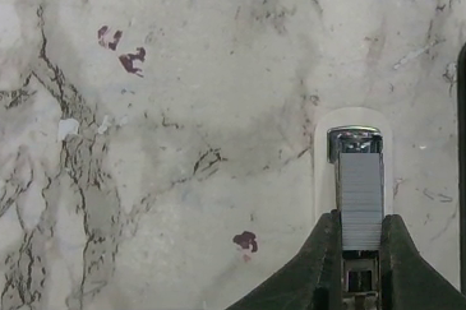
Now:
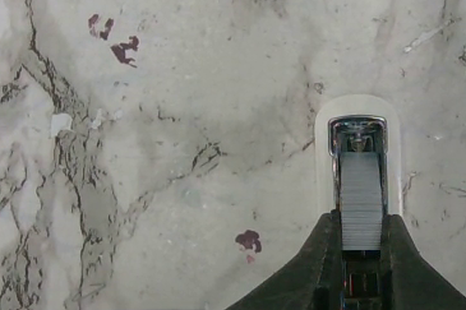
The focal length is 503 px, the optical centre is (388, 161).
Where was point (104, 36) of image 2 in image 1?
[112, 46]
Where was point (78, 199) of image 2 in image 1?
[82, 200]
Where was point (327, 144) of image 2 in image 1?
[325, 152]
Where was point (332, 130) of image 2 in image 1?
[331, 139]
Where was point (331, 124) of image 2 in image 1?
[329, 133]
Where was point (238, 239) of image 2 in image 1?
[235, 239]
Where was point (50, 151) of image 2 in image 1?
[56, 154]
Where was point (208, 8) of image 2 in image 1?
[213, 23]
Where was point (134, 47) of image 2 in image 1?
[141, 58]
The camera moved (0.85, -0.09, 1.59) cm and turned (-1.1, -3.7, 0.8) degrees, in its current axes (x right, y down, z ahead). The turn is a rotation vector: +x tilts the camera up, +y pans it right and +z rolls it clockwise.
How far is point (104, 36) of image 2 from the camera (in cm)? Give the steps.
In image 1: (112, 46)
Lens distortion: small
Corrected for the turn = (112, 46) rotated by (1.1, 3.7, -0.8) degrees = (150, 43)
Disparity in x = 150 - 104 = 46 px
Pixels from centre = 150 - 388 = -238 px
Depth = (focal length * move right - pixels from centre * move ahead) / disparity = (503 * 0.85 - (-238) * 1.59) / 46 = (427.55 - (-378.42)) / 46 = 805.97 / 46 = 17.5 cm
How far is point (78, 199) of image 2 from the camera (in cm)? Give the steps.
In image 1: (82, 200)
Lens distortion: small
Corrected for the turn = (82, 200) rotated by (1.1, 3.7, -0.8) degrees = (126, 193)
Disparity in x = 126 - 78 = 48 px
Pixels from centre = 126 - 388 = -262 px
Depth = (focal length * move right - pixels from centre * move ahead) / disparity = (503 * 0.85 - (-262) * 1.59) / 48 = (427.55 - (-416.58)) / 48 = 844.13 / 48 = 17.6 cm
